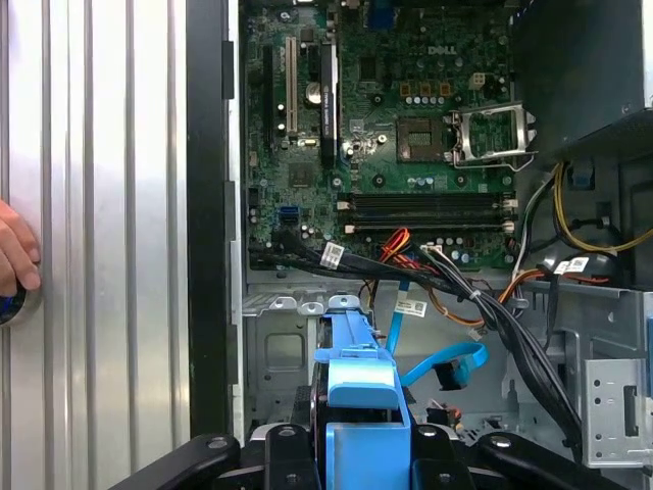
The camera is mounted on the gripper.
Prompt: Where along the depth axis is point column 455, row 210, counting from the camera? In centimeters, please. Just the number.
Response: 36

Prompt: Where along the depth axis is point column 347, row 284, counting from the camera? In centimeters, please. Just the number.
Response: 38

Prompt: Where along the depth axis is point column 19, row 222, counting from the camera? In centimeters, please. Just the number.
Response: 37

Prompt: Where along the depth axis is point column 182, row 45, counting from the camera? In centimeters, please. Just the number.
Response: 39

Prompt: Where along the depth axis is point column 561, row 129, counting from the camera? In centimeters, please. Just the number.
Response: 31

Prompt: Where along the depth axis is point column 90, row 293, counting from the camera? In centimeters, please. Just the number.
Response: 38

